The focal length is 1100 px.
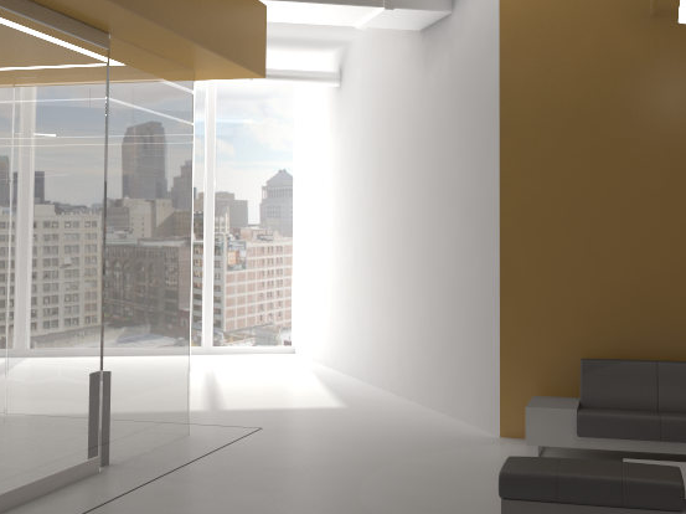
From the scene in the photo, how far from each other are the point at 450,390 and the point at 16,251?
544 cm

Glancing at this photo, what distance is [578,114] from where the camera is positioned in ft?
32.5

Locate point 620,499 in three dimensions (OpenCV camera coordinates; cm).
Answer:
(153, 133, 625)

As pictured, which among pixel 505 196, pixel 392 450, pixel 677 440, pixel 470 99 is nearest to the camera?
pixel 677 440

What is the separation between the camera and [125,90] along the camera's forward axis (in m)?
8.52

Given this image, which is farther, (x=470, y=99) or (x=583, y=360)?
(x=470, y=99)

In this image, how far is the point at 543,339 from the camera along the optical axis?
32.7 ft

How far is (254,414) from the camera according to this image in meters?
11.3

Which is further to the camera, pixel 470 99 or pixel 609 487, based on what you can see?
pixel 470 99

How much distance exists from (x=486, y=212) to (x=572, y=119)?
118 cm

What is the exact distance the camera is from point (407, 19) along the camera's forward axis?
454 inches

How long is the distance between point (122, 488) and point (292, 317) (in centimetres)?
1019

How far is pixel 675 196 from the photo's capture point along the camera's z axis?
31.8ft

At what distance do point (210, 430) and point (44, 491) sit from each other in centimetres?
287

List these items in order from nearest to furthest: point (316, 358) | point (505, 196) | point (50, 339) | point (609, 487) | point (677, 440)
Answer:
point (609, 487)
point (50, 339)
point (677, 440)
point (505, 196)
point (316, 358)

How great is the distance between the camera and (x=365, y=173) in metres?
14.1

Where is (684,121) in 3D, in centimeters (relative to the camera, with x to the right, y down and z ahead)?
(298, -119, 967)

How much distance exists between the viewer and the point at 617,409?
9.32 metres

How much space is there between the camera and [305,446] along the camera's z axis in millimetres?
9463

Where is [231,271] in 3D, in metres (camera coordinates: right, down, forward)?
(-1.78, 0.22, 17.56)

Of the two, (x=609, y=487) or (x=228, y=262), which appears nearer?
(x=609, y=487)

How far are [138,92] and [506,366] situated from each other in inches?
161

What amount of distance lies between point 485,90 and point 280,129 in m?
7.77
